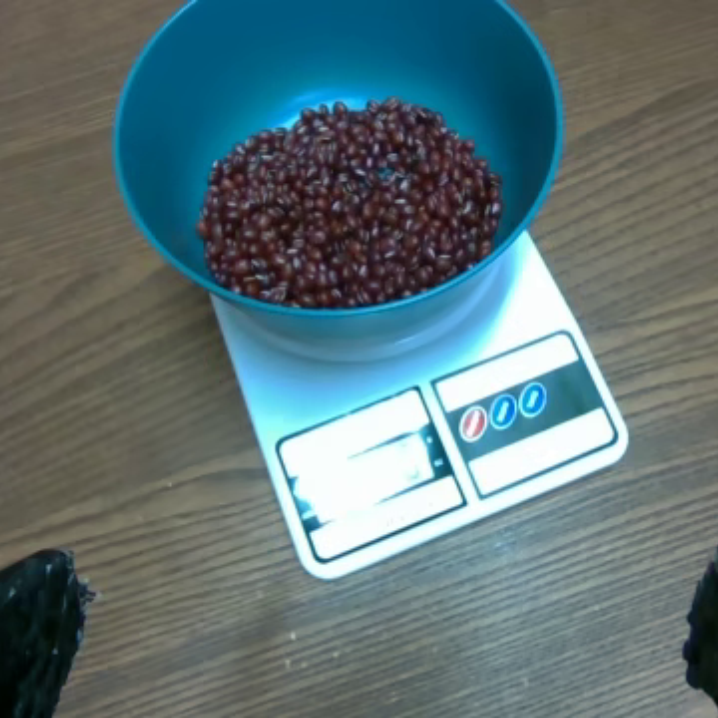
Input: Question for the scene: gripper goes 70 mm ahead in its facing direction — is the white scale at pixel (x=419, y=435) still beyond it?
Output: Yes
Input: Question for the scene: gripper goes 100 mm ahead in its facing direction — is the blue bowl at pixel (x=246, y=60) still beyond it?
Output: Yes
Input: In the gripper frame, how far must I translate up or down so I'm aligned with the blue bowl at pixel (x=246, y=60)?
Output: Up 66 mm
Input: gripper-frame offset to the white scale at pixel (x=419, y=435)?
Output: Right 10 mm, down 82 mm and forward 169 mm
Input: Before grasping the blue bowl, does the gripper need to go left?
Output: Yes
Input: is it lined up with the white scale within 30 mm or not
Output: No
